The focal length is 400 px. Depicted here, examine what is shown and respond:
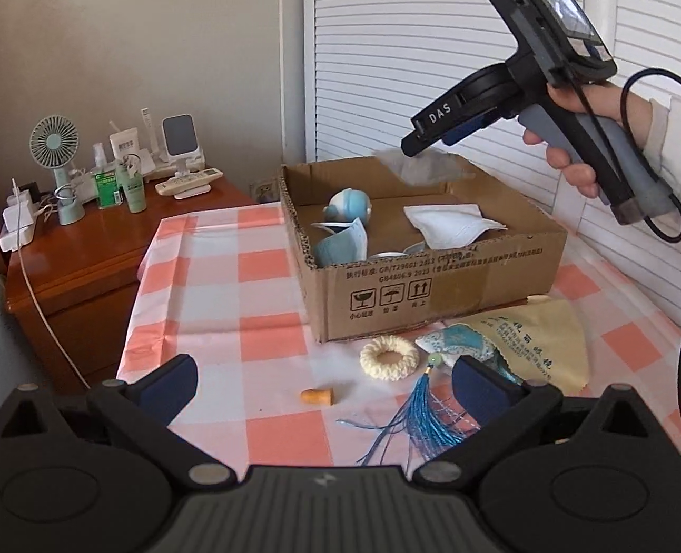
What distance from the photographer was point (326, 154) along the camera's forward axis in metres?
1.04

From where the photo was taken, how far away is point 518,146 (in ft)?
1.94

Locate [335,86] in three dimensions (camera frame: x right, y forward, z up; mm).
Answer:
(-9, 905, 475)

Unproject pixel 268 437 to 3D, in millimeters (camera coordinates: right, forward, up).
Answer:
(-48, 250, -110)

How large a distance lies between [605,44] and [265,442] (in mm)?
596

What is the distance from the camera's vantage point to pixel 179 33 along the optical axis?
2.441 feet

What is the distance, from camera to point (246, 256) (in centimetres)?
43.1

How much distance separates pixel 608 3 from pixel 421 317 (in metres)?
0.49

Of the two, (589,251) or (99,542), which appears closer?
(99,542)

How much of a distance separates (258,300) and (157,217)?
0.37m

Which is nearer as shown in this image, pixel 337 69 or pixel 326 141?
pixel 337 69

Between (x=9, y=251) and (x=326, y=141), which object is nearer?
(x=9, y=251)

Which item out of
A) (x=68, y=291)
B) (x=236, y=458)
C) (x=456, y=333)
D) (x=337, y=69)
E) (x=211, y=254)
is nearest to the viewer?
(x=236, y=458)

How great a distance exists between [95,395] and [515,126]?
675mm

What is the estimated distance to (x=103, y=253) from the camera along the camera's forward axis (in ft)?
1.76

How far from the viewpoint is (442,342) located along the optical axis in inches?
10.88

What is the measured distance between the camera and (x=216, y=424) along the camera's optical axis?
255 mm

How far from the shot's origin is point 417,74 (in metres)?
0.70

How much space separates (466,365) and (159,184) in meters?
0.71

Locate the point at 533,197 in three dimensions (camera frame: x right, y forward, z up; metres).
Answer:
(0.330, 0.606, 0.133)

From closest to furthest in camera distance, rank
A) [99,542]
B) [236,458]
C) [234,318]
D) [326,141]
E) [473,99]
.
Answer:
1. [99,542]
2. [473,99]
3. [236,458]
4. [234,318]
5. [326,141]

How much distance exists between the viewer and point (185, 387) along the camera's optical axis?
116mm

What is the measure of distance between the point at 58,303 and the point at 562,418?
24.74 inches
